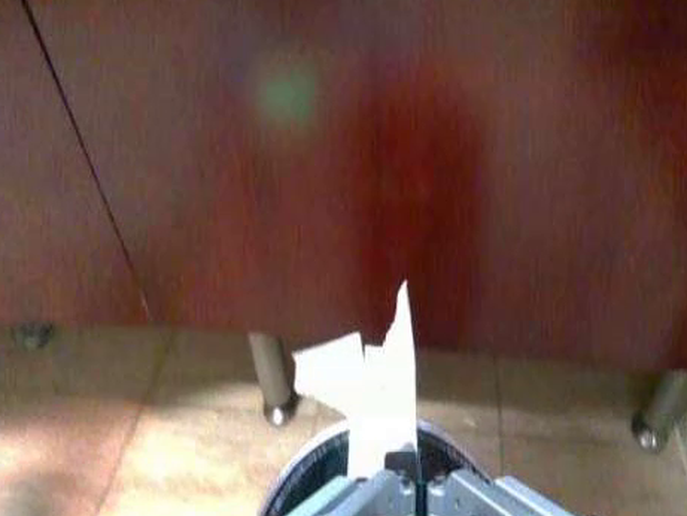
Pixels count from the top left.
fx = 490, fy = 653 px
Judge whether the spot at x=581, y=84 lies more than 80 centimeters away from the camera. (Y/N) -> N
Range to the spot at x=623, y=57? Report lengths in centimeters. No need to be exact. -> 42 centimeters
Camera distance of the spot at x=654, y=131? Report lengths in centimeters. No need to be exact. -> 44 centimeters
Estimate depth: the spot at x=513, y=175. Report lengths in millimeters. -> 490 millimeters
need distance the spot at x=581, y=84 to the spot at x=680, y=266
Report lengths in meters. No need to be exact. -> 0.22 meters
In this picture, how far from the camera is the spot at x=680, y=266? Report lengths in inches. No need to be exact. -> 20 inches
